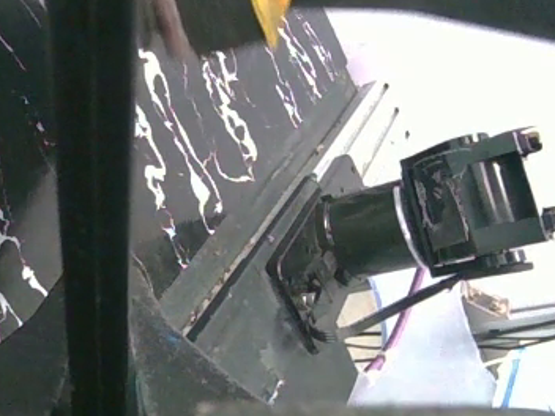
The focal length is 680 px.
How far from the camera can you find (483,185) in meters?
0.446

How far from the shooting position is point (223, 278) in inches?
15.64

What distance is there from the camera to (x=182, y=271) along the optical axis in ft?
1.190

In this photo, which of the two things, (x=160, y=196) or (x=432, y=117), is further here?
(x=432, y=117)

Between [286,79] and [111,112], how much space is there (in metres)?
0.515

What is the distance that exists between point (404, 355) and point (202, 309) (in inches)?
11.20

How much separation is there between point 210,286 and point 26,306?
13.9cm

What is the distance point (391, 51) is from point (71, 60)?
2.419 feet

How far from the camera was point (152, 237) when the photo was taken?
34.5 centimetres

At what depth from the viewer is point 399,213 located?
0.484m

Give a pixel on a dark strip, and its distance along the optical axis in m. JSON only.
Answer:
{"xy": [95, 130], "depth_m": 0.049}

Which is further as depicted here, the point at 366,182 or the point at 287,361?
the point at 366,182

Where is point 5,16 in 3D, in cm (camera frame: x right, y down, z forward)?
(-12.2, -8.7, 28.9)

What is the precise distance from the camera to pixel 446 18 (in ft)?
0.362

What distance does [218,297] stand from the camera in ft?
1.279

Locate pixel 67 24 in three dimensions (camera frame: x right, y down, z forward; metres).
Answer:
(-0.014, -0.012, 0.044)

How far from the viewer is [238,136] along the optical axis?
1.509 ft

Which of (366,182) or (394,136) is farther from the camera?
(394,136)
